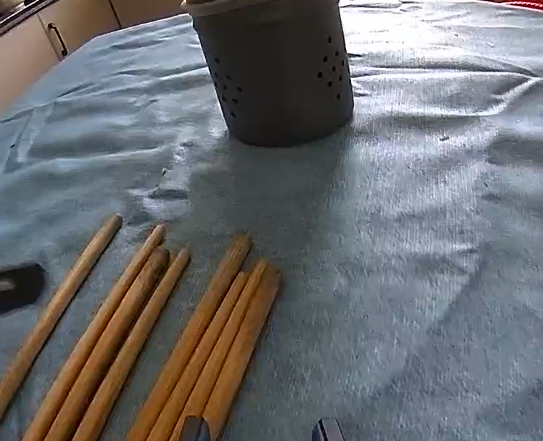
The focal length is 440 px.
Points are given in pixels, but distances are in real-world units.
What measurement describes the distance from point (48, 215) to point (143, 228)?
3.08 inches

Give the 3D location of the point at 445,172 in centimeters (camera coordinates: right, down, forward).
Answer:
(8.3, -2.6, 20.1)

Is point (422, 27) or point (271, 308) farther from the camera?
point (422, 27)

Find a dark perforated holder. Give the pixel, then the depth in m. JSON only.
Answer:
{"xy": [272, 58], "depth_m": 0.205}

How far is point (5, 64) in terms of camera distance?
1.056 m

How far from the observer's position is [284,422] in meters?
0.127

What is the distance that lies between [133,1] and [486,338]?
168.1 cm

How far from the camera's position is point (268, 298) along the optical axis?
163mm

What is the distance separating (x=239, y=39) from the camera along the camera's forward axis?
19.9 cm

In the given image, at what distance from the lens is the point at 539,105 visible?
9.30 inches

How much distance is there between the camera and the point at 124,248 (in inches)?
8.01

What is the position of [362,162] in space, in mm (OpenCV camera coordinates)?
(45, -30, 217)

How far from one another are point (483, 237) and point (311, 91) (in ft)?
0.359

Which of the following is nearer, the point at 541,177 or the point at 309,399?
the point at 309,399

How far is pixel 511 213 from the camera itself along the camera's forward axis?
0.572 ft

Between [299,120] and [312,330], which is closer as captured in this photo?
[312,330]

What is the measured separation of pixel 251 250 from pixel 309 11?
0.384 ft

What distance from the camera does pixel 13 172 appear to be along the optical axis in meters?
0.304
